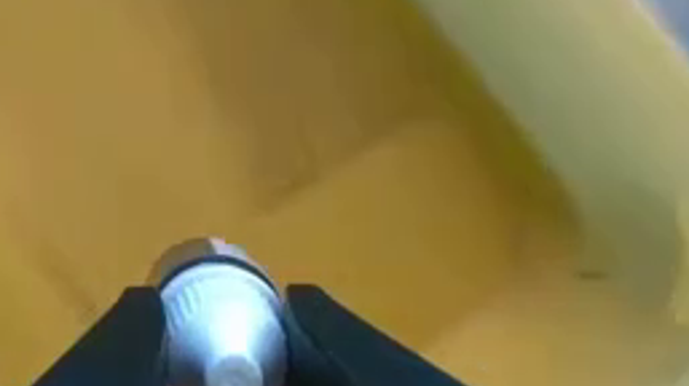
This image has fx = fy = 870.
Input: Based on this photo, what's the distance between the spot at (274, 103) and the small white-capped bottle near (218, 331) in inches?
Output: 3.7
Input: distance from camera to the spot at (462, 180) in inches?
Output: 7.4
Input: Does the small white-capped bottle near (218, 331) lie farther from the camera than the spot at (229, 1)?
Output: No.
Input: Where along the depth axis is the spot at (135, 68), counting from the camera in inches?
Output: 7.2
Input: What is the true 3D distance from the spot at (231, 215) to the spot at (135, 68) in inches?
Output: 1.5
